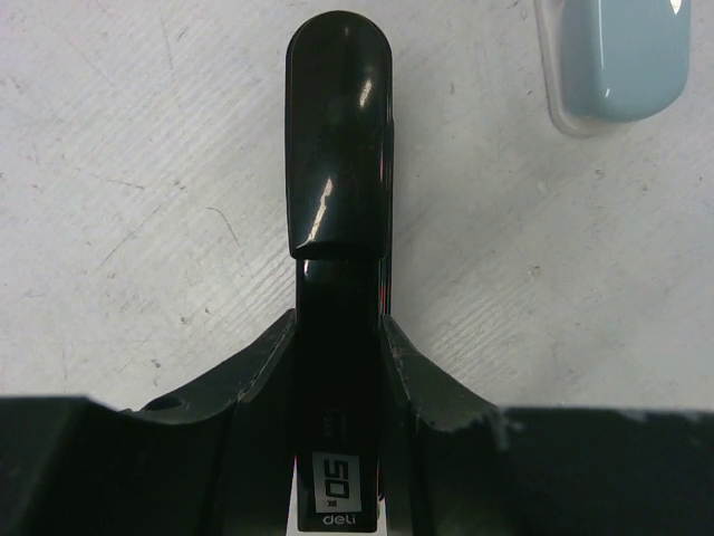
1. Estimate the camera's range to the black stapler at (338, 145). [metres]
Close to 0.109 metres.
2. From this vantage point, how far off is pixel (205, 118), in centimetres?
Looks like 17.6 centimetres.
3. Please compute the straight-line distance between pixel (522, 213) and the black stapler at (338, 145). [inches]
The distance is about 3.6 inches.
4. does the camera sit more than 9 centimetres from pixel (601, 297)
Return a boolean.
true
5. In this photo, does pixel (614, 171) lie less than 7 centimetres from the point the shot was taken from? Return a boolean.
false
